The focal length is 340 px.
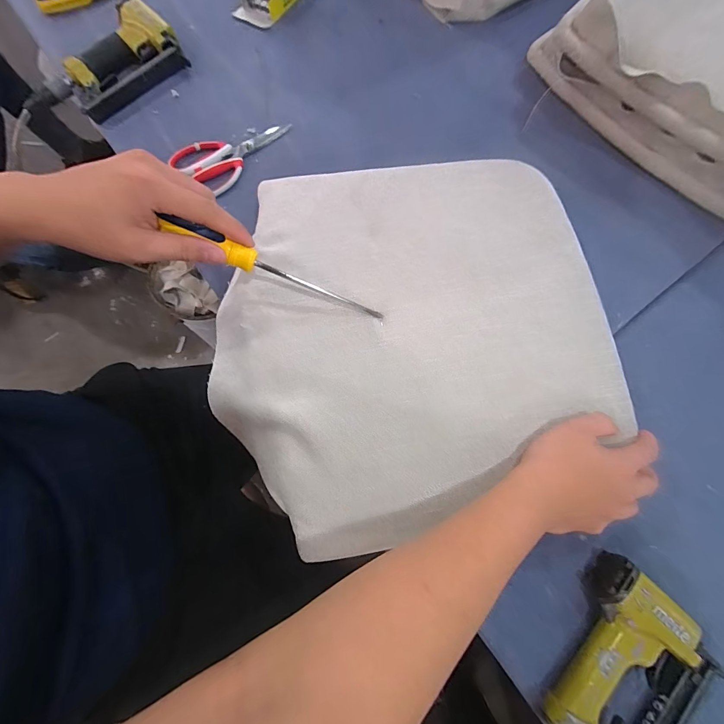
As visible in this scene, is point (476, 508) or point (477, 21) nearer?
point (476, 508)

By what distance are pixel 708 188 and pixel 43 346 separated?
1.874 m

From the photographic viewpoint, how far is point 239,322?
364 mm

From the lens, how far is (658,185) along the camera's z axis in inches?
21.32

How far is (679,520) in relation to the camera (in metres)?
0.412

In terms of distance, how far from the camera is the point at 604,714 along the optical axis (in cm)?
35.3

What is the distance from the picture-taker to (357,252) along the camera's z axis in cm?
40.0

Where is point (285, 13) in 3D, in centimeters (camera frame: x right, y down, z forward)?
(-14.2, -65.0, 63.7)

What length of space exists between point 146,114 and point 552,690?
94.9cm

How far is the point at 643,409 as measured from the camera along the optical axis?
18.01 inches

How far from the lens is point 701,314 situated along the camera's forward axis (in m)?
0.485

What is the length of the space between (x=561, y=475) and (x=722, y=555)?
0.960 feet

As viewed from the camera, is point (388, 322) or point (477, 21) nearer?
point (388, 322)

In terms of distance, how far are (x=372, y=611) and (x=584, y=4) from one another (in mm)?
751

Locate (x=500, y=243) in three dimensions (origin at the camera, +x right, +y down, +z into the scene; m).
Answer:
(0.170, -0.145, 0.420)

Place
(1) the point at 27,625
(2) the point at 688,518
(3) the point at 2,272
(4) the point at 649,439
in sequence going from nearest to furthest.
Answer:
(1) the point at 27,625 < (4) the point at 649,439 < (2) the point at 688,518 < (3) the point at 2,272

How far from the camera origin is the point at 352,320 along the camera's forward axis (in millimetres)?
376

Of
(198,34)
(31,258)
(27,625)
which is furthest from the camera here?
(31,258)

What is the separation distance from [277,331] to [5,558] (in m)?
0.267

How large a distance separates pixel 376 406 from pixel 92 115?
2.122 feet

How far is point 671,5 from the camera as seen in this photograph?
46.6 cm

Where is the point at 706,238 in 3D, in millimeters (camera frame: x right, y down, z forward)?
(523, -187, 519)

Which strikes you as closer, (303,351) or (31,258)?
(303,351)
